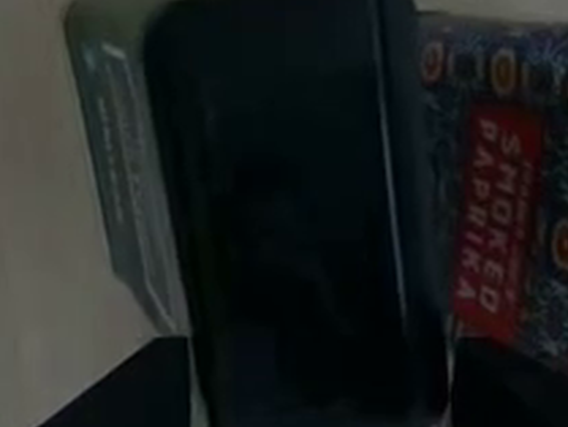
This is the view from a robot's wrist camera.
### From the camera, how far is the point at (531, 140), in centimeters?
About 13.6 centimeters

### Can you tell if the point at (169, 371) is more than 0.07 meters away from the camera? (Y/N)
Y

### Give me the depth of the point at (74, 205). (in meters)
About 0.317 meters

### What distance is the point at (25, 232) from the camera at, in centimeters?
About 31.4 centimeters

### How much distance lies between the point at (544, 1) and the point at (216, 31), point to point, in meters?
About 0.123 meters

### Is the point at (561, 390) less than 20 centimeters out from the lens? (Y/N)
Y

